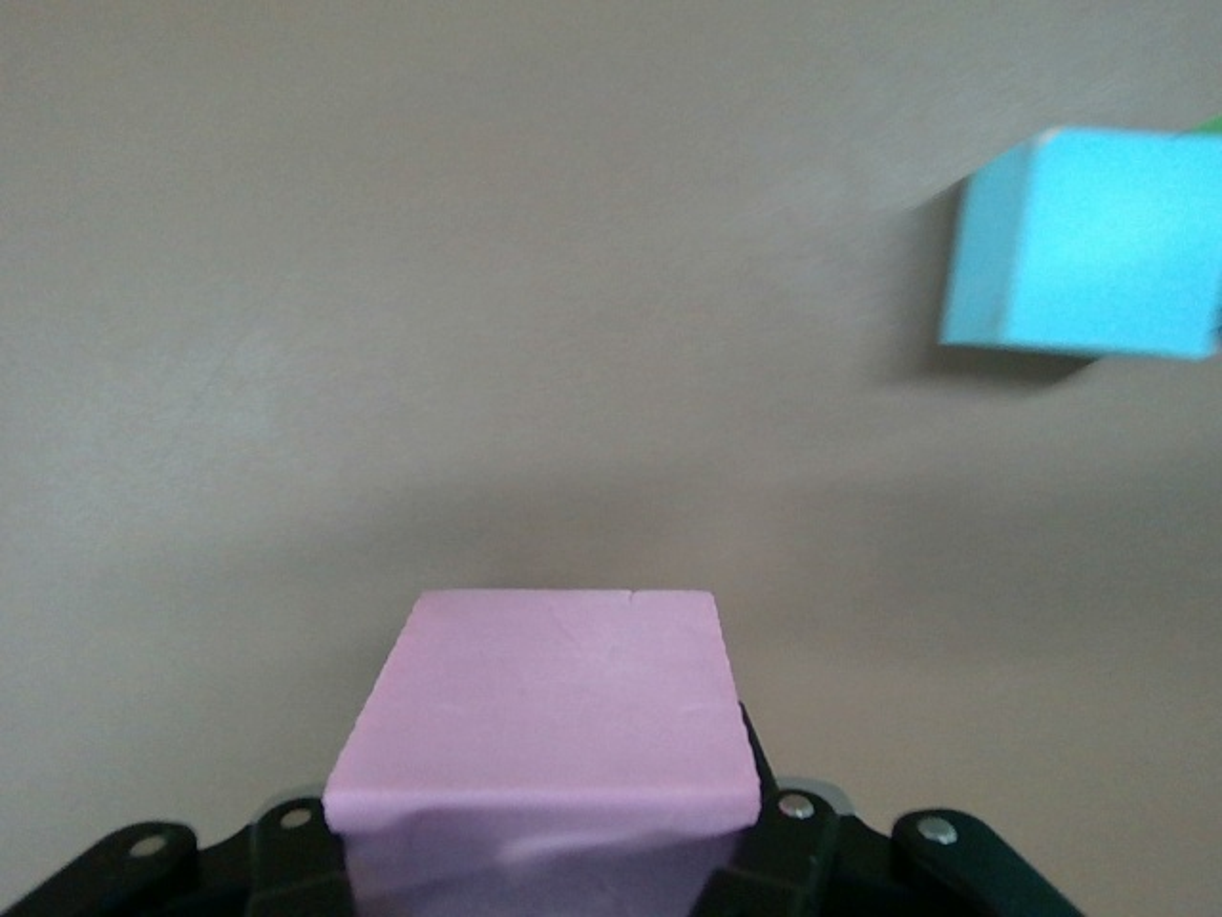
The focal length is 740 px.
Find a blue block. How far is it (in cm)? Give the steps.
Location: (1089, 247)
Edge pixels: (1080, 354), (1091, 129)
Size in pixels = sqrt((1091 - 1080)^2 + (354 - 129)^2) = 225 px
Real size ≈ 6.4 cm
Distance from the camera = focal length * real size / size in pixels = 740 * 6.4 / 225 = 21.0 cm
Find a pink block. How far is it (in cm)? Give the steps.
Location: (548, 749)
Edge pixels: (342, 753), (751, 753)
Size in pixels = 751 - 342 = 409 px
Real size ≈ 6.1 cm
Distance from the camera = focal length * real size / size in pixels = 740 * 6.1 / 409 = 11.0 cm
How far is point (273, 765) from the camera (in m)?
0.336
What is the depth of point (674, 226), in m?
0.283
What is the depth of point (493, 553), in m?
0.310
